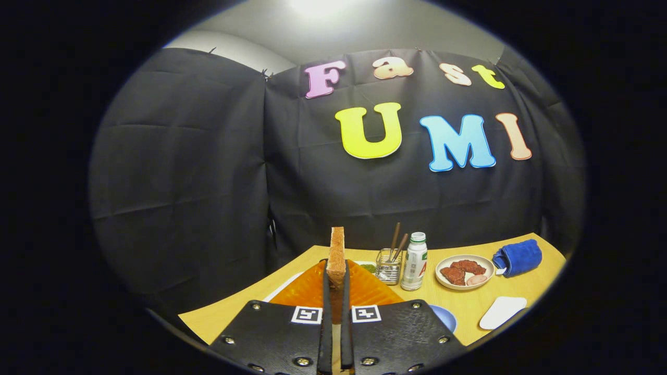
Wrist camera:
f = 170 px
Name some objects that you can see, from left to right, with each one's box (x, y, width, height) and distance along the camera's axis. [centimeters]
1. yellow letter U: [335, 103, 67, 56], 77.2 cm
2. glass cup: [376, 248, 27, 37], 45.9 cm
3. white bottle: [401, 232, 26, 59], 37.7 cm
4. blue letter M: [419, 115, 77, 57], 63.8 cm
5. brown meat piece: [440, 267, 25, 18], 36.8 cm
6. brown meat piece: [450, 260, 36, 15], 37.8 cm

